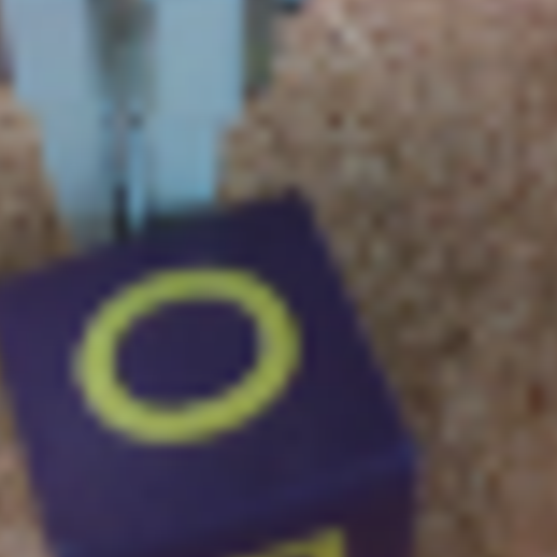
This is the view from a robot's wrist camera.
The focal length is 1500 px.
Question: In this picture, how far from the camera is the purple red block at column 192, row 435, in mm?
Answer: 140 millimeters.

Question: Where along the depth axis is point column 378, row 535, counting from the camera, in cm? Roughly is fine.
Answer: 15 centimeters.

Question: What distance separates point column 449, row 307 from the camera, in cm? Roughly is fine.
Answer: 18 centimeters.

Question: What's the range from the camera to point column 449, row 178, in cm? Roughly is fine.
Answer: 20 centimeters.

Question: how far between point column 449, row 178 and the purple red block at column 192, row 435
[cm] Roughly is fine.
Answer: 7 centimeters.

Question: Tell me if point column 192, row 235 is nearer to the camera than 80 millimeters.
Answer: No.

